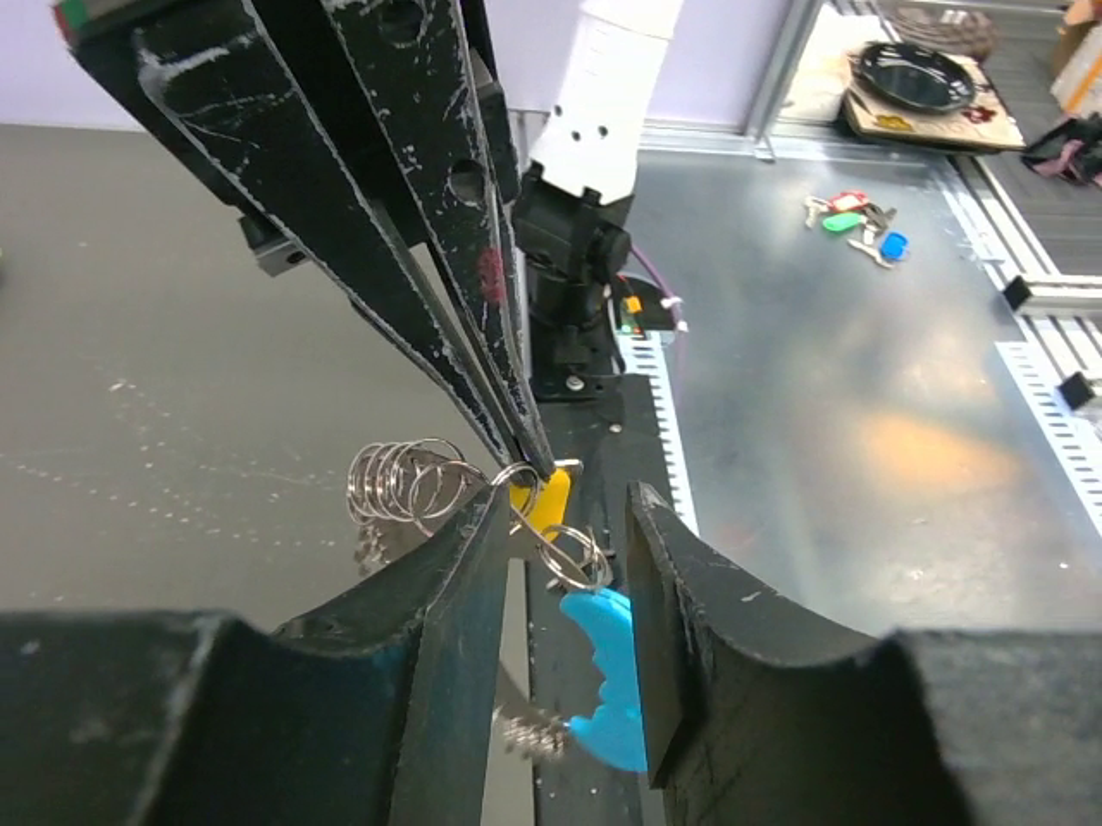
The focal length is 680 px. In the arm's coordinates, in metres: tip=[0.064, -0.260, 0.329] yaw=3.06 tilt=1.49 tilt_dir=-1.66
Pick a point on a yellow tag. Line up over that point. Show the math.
Yellow tag: pixel (548, 511)
Spot straight below the gripper: (517, 748)
Gap right in the picture ~ -0.001 m
Gap up in the picture ~ 0.018 m
Picture right, in the arm's axes = (cos(yaw), sin(yaw)) = (cos(3.06), sin(3.06)) = (-0.997, 0.082)
Picture up, in the arm's axes = (-sin(yaw), cos(yaw)) = (-0.082, -0.997)
Move = gap right * picture right + gap up * picture up = -0.001 * (-0.997, 0.082) + 0.018 * (-0.082, -0.997) = (0.000, -0.018) m
Target = tip + move = (0.064, -0.260) + (0.000, -0.018) = (0.064, -0.278) m
Length of the move = sqrt(0.000**2 + (-0.018)**2) = 0.018 m
Lined up already (within 0.02 m)? 0.018 < 0.02, so yes
